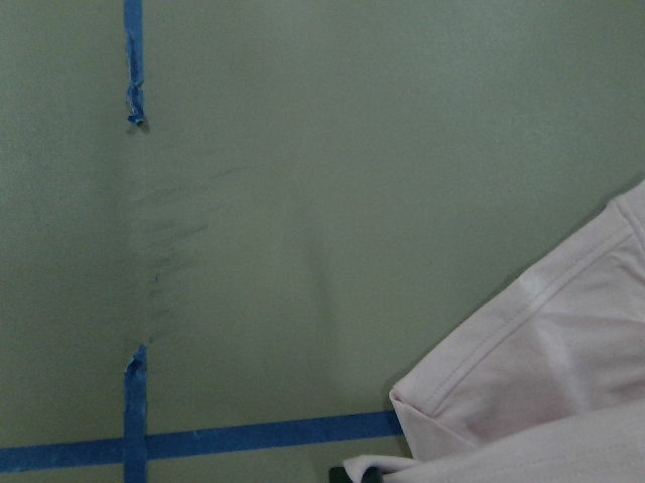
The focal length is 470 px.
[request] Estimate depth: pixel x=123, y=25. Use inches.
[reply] 9.8 in.
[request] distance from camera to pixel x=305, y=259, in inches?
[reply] 8.5 in.
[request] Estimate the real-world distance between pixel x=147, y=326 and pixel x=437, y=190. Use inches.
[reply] 5.8 in.
